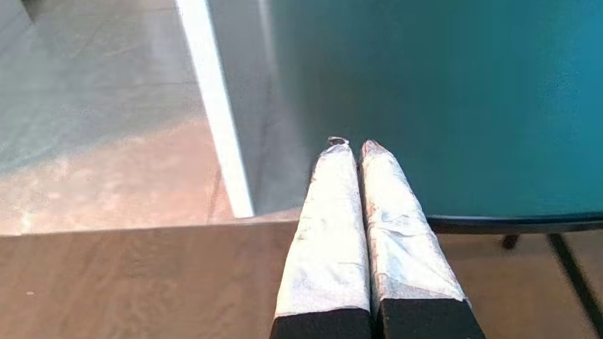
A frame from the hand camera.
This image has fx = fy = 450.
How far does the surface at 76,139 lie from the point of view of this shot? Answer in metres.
1.279 meters.

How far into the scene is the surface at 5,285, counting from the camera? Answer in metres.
0.928 meters.

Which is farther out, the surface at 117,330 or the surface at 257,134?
The surface at 257,134.

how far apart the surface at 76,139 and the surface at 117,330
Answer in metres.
0.657 meters.

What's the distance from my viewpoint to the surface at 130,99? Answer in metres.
1.409 meters.

